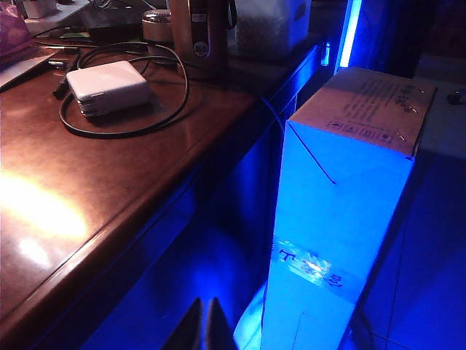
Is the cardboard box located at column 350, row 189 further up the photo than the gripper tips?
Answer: Yes.
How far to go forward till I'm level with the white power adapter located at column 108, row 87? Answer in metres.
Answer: Close to 0.309 m.
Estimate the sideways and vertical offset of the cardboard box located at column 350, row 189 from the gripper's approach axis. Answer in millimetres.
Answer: The sideways and vertical offset from the gripper's axis to the cardboard box located at column 350, row 189 is 112 mm to the right and 95 mm down.
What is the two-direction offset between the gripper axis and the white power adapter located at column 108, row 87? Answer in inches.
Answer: Shift 5.7 in to the left and 1.3 in down.
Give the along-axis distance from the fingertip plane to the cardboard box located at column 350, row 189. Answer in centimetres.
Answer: Looks like 20.0 cm.
